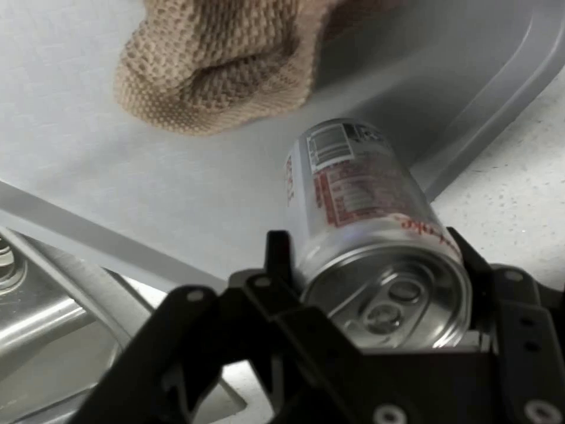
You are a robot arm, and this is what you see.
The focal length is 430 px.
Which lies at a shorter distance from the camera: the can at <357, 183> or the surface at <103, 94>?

can at <357, 183>

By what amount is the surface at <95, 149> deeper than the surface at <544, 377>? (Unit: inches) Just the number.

7.2

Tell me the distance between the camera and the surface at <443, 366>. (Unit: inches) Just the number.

3.5

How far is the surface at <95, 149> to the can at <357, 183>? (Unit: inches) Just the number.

7.1

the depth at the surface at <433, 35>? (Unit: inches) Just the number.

9.2

